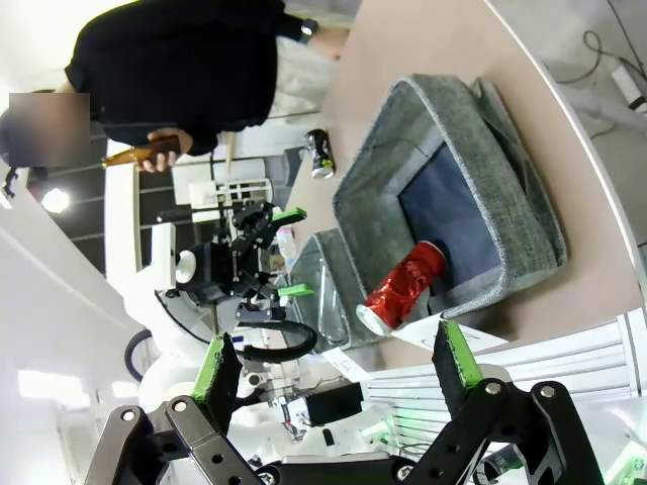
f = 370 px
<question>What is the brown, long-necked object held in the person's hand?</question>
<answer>It is a brown bottle.</answer>
<question>Estimate the camera's range to the surface at (339,274). Use cm. Number only.</question>
<answer>64.3</answer>
<question>In this photo, does the dark metal drink can at (320,154) lie less than 40 centimetres from the point the shot was taken from?</question>
<answer>no</answer>
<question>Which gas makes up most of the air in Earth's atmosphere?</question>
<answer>Nitrogen makes up most of Earth's atmosphere.</answer>
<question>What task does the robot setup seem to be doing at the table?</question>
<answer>It seems to be sorting drink containers into or out of fabric bins.</answer>
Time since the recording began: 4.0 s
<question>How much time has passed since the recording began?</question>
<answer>4.0 seconds</answer>
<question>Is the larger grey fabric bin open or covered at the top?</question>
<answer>It is open at the top.</answer>
